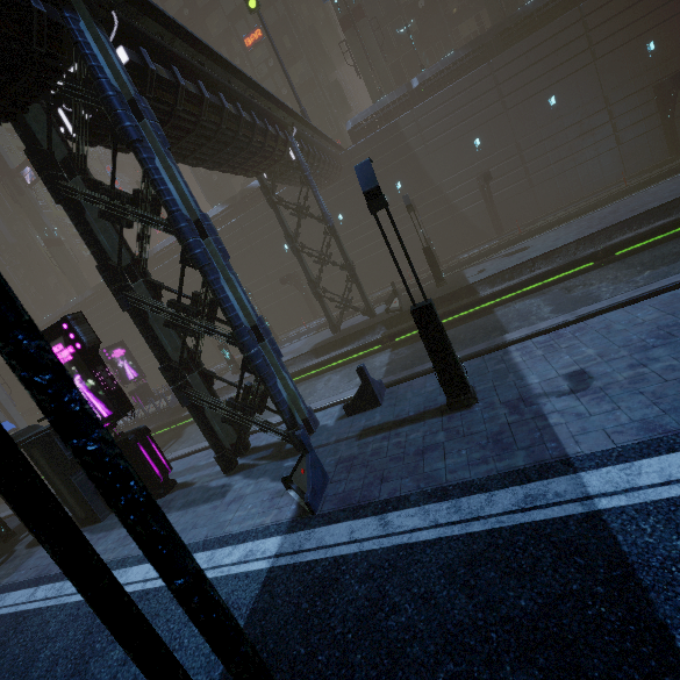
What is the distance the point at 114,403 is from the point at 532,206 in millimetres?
32472

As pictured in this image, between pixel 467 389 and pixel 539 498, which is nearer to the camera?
pixel 539 498

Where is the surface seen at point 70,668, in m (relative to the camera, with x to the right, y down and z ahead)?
(-4.64, 5.66, 6.07)

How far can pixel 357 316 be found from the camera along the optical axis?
85.7 feet

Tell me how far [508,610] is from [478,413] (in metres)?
4.26

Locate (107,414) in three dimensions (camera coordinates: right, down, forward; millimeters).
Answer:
(-7068, 2271, 11014)

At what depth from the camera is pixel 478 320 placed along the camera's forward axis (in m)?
17.1

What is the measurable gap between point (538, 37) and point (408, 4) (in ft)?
55.5

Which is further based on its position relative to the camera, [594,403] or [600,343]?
[600,343]

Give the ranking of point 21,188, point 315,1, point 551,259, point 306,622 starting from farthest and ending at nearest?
point 315,1 > point 21,188 > point 551,259 > point 306,622

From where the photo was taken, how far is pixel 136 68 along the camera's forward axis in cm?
971

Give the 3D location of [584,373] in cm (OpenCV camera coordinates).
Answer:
(481, 68, 748)

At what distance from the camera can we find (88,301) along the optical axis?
145 ft

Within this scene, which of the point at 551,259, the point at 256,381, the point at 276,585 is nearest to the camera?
the point at 276,585

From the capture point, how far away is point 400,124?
3087 centimetres

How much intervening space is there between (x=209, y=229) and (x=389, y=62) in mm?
38381

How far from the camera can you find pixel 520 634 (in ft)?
12.2

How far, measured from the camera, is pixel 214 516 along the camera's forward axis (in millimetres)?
8769

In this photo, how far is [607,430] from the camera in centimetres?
579

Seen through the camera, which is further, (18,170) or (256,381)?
(18,170)

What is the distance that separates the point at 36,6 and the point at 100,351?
24.9 metres

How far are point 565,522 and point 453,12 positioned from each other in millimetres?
48286

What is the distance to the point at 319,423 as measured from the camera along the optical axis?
10961 mm
